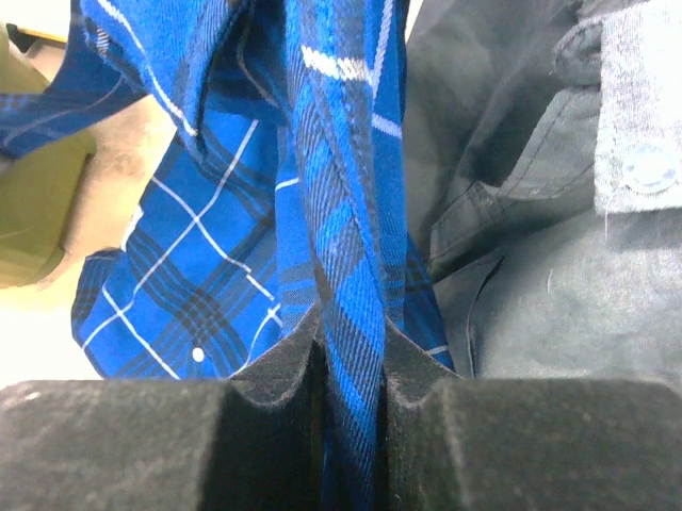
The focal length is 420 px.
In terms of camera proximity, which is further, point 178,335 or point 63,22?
point 63,22

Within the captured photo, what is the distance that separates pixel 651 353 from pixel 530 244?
0.074 m

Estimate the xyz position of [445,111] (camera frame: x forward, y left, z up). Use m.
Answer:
(0.310, -0.073, 0.112)

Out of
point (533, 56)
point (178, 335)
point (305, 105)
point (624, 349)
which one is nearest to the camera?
point (305, 105)

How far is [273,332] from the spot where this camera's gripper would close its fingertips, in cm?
20.1

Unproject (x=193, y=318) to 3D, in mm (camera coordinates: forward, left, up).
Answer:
(375, 139, -52)

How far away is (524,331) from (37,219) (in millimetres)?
495

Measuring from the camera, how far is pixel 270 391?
0.070 metres

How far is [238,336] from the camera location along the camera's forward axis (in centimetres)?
35.7

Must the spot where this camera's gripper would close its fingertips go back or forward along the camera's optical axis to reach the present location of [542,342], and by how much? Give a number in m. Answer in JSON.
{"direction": "forward", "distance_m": 0.023}

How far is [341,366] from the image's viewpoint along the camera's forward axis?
9.1 centimetres

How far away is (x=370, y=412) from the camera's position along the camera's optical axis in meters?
0.090

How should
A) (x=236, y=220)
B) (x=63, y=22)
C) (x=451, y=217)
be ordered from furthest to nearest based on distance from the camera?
1. (x=63, y=22)
2. (x=236, y=220)
3. (x=451, y=217)

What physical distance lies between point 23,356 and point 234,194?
0.351 meters

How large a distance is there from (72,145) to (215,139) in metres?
0.297

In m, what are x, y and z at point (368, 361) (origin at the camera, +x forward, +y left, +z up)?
(0.090, -0.004, -0.022)

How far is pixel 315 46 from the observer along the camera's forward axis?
8.5 centimetres

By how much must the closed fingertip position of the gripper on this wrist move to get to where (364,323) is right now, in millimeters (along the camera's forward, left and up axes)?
(-59, -5, 2)

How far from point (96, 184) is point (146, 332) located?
9.82 inches

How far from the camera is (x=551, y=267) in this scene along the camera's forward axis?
0.553 ft

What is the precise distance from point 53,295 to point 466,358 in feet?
1.610

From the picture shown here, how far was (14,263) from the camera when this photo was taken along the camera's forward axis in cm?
44.0

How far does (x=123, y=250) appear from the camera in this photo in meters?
0.391

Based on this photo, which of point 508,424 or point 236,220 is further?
point 236,220

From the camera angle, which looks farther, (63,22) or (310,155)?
(63,22)

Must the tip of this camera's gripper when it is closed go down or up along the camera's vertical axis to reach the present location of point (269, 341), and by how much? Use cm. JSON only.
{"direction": "down", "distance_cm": 4.9}

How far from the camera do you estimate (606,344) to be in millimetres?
158
